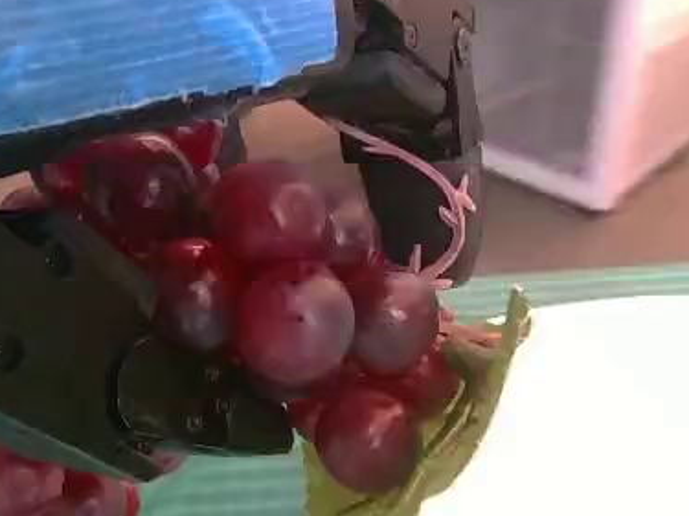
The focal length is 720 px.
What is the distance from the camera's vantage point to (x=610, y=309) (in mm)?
309

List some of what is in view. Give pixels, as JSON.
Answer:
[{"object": "green leaf", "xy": [394, 509]}, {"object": "grapes", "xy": [285, 307]}]

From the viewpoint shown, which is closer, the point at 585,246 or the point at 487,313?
the point at 487,313

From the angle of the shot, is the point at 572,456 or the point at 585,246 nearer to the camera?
the point at 572,456

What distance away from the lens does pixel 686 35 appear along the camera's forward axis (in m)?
1.66

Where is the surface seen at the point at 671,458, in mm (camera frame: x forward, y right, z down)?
(299, 134, 82)

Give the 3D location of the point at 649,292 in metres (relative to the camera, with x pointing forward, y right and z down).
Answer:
(0.404, 0.170, 0.019)

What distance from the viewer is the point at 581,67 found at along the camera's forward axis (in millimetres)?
1555

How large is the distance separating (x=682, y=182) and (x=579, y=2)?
0.65 metres

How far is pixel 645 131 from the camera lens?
169.5 centimetres

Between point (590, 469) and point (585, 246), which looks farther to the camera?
point (585, 246)

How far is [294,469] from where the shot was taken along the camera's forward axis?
1.007 ft

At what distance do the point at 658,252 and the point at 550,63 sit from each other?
48.6 centimetres

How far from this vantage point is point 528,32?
5.231 ft

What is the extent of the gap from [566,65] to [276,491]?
1.47m

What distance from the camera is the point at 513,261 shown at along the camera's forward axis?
1.59 m

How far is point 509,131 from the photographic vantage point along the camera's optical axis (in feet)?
5.76
